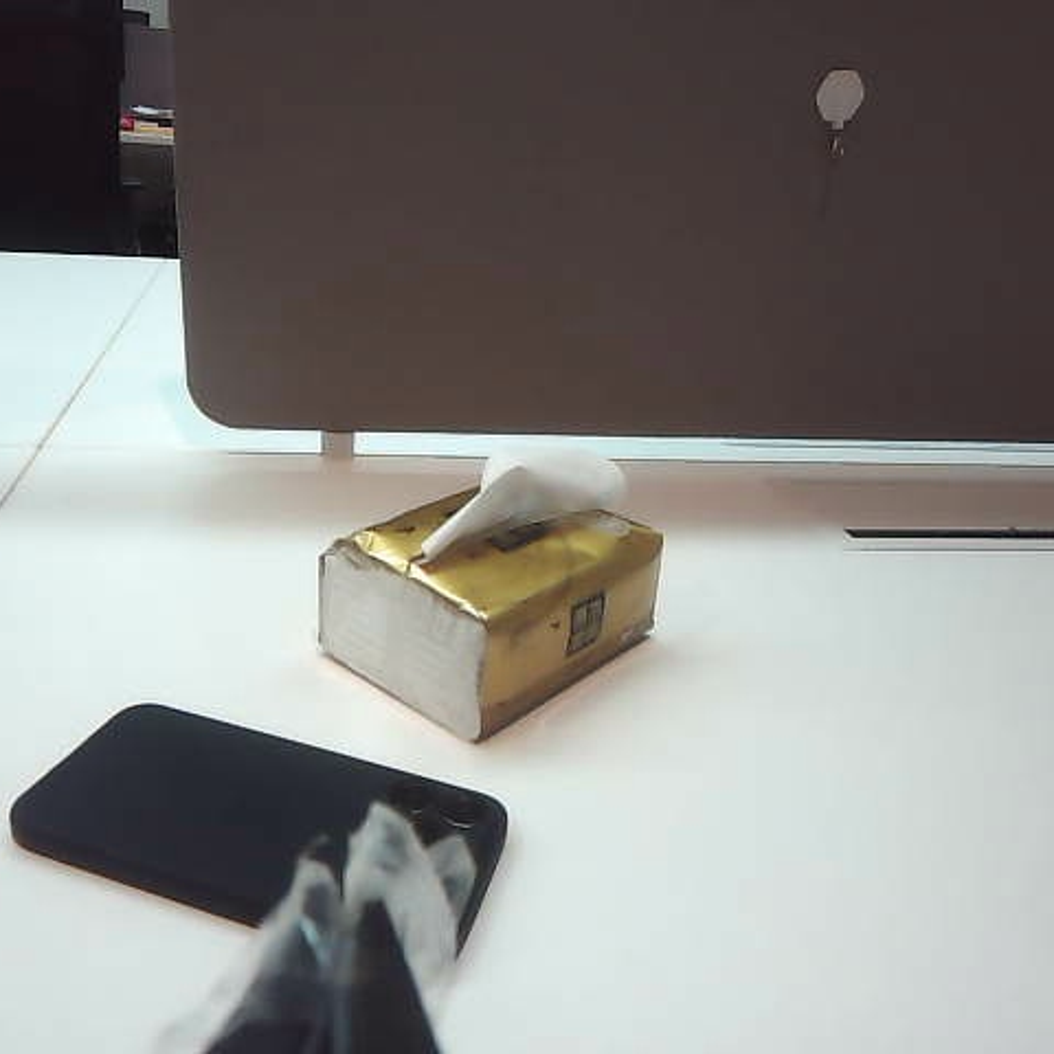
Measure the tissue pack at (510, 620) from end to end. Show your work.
Physical span ≈ 15.5 cm
Edge pixels: (320, 590), (637, 641)
Apparent span = √((637 − 320)² + (641 − 590)²) = 321 px
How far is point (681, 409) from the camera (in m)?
0.72
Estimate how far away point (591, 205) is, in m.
0.64
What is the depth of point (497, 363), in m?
0.68
